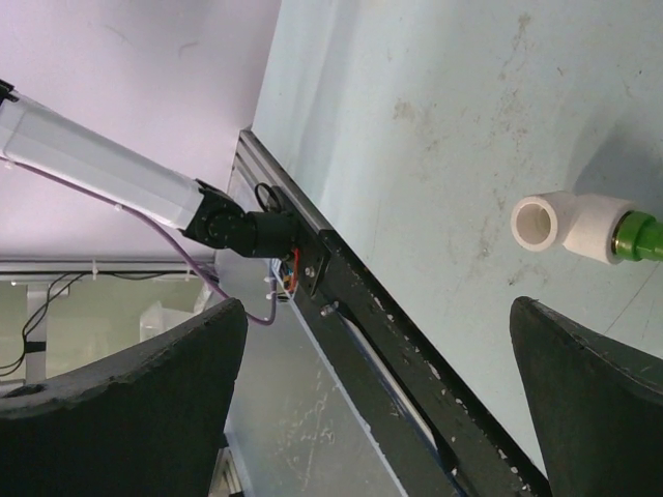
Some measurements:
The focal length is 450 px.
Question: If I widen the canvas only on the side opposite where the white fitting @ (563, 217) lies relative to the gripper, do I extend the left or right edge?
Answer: Left

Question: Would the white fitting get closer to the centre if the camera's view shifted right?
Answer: Yes

